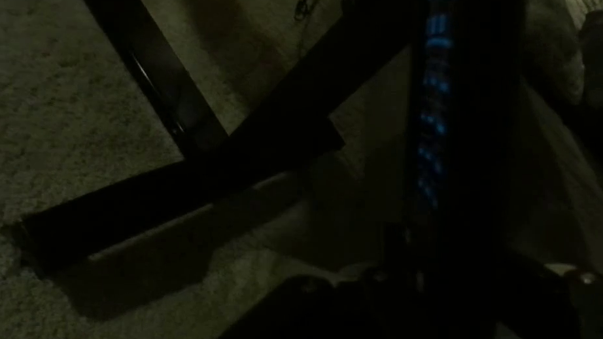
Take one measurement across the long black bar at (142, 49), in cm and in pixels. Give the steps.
True size ≈ 8.2 cm
Endpoints: (124, 62), (163, 36)
Apparent size = sqrt((163 - 124)^2 + (62 - 36)^2) = 47 px
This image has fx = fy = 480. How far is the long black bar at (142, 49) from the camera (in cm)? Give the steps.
Depth = focal length * true size / apparent size = 480 * 8.2 / 47 = 83.7 cm
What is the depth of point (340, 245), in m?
0.995
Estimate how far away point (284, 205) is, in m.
0.943
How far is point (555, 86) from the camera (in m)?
1.130
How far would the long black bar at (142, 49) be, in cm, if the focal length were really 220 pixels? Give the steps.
Depth = focal length * true size / apparent size = 220 * 8.2 / 47 = 38.4 cm
